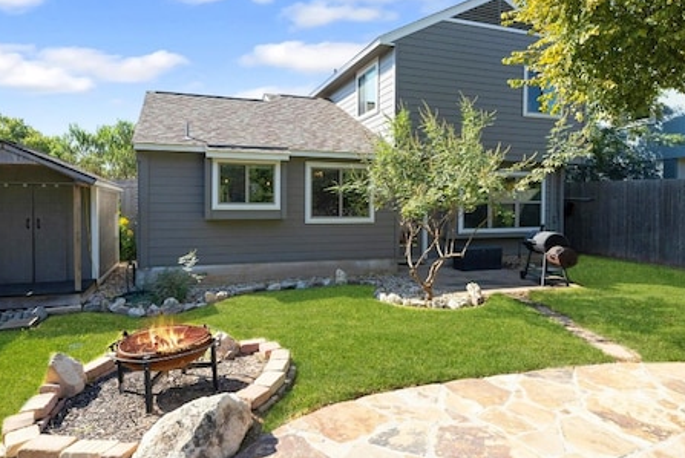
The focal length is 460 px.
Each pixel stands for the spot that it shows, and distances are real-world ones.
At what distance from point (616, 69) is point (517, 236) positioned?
7.01 meters

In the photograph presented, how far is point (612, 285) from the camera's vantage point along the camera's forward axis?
9690 mm

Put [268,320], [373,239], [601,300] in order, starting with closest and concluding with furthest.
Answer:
[268,320]
[601,300]
[373,239]

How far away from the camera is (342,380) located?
445 centimetres

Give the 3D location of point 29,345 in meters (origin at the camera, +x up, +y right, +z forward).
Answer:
(-1.47, -3.94, 5.66)

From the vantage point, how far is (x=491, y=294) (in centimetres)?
869

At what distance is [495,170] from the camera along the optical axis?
803cm

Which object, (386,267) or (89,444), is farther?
(386,267)

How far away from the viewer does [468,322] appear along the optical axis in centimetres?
661

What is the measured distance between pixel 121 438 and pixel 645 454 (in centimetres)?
377

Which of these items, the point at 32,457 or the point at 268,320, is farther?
the point at 268,320

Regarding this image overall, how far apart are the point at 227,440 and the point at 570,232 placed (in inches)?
604

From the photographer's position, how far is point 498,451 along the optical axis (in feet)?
10.8

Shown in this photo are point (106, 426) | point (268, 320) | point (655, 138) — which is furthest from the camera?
point (655, 138)

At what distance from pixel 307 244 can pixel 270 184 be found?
1.63 meters

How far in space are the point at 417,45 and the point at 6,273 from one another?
10.7 metres

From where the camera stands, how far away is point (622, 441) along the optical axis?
3.48 meters

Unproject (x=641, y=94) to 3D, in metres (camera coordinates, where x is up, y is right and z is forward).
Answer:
(2.21, 4.89, 7.74)

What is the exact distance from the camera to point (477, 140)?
26.2 ft

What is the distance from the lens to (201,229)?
9.79m

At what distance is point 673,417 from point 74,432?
4.82 meters

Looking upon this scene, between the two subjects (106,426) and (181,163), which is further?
(181,163)

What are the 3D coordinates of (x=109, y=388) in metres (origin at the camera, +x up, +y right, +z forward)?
(-1.50, -2.19, 4.24)
